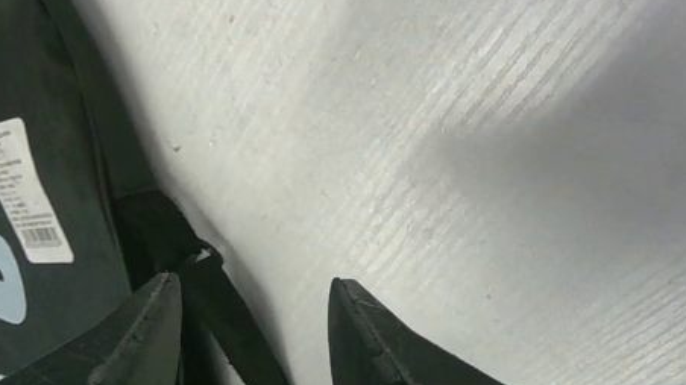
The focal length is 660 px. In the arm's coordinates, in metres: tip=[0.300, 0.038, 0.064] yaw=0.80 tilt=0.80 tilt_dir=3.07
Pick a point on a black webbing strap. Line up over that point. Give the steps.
Black webbing strap: at (214, 306)
Spot straight below the gripper: (380, 213)
Gap right in the picture ≈ -0.056 m
Gap up in the picture ≈ -0.042 m
Picture right, in the arm's axes = (cos(yaw), sin(yaw)) = (cos(0.80), sin(0.80)) = (0.697, 0.717)
Picture up, in the arm's axes = (-sin(yaw), cos(yaw)) = (-0.717, 0.697)
Move = gap right × picture right + gap up × picture up = -0.056 × (0.697, 0.717) + (-0.042) × (-0.717, 0.697) = (-0.009, -0.069) m
Goal = tip + move = (0.300, 0.038) + (-0.009, -0.069) = (0.291, -0.031) m
Distance to move = √((-0.009)² + (-0.069)²) = 0.070 m
Lined up to begin with (within 0.02 m)? 0.070 ≥ 0.02, so no
